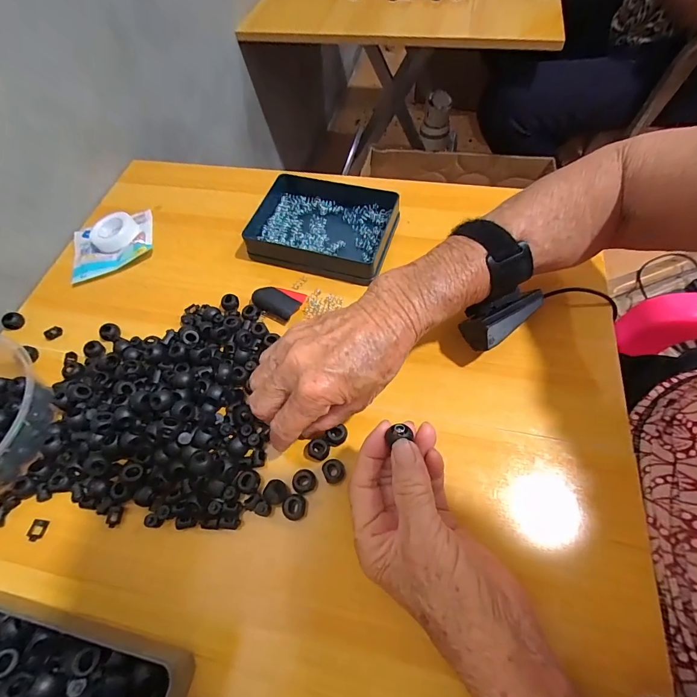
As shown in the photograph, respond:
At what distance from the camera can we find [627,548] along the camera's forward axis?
24.8 centimetres

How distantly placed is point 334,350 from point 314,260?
0.533 ft

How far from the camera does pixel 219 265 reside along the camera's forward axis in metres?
0.402

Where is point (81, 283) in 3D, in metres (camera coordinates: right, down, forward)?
(-0.295, -0.072, 0.397)

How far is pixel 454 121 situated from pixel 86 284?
137.7 cm

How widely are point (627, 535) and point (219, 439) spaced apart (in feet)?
1.008

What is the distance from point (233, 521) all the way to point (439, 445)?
169mm

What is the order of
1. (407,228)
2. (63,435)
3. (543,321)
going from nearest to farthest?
(63,435), (543,321), (407,228)

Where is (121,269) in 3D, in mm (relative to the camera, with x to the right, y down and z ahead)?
(-256, -89, 406)

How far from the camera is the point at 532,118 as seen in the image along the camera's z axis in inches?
29.51

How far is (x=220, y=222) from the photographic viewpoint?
1.425ft

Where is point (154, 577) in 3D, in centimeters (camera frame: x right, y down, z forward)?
(-13.9, 16.4, 25.8)

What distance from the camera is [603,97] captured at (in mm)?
720

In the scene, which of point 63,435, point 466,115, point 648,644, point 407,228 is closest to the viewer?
point 648,644

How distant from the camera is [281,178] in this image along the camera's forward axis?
419 millimetres

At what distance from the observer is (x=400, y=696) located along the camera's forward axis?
0.715 ft

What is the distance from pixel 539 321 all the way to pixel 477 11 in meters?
0.785

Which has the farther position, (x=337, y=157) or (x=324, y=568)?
(x=337, y=157)

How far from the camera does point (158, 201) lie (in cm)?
45.9

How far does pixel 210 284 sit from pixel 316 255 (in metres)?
0.122

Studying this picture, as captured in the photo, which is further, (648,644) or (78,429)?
(78,429)

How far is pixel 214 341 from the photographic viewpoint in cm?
34.1

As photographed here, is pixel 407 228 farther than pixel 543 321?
Yes
